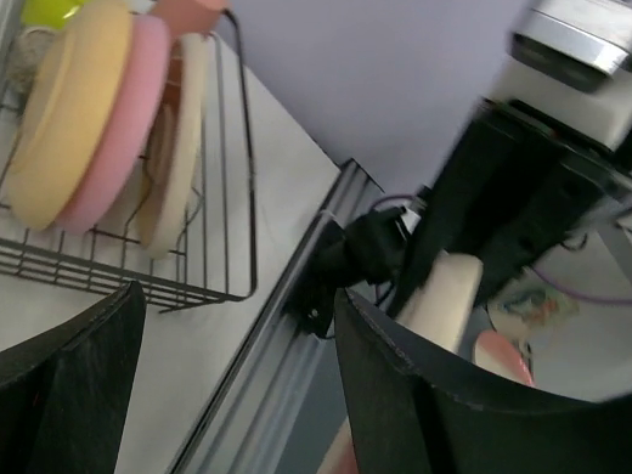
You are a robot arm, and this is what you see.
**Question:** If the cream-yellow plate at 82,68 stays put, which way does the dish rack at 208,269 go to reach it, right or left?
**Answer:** left

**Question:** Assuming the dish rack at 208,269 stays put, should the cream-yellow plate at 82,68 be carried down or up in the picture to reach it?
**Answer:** down

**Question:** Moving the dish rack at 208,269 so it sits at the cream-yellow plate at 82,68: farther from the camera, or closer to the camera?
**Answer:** closer

